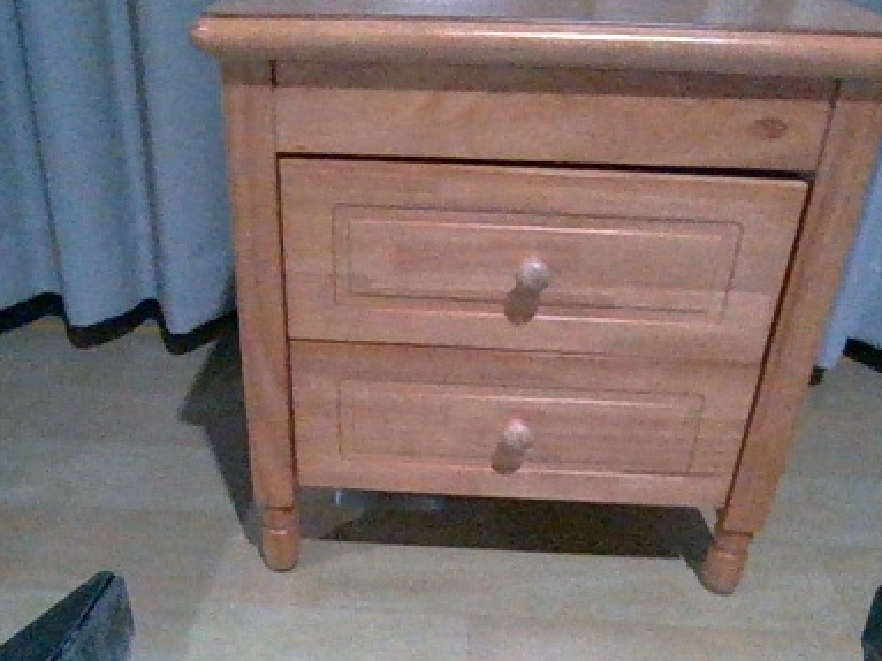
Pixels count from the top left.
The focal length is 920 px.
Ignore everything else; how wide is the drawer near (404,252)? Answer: The real width of the drawer near (404,252) is roughly 13.4 cm.
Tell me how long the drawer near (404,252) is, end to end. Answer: Measured end to end, the drawer near (404,252) is approximately 35.9 cm.
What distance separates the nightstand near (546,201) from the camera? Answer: Seen from the camera, the nightstand near (546,201) lies at a depth of 64.1 cm.
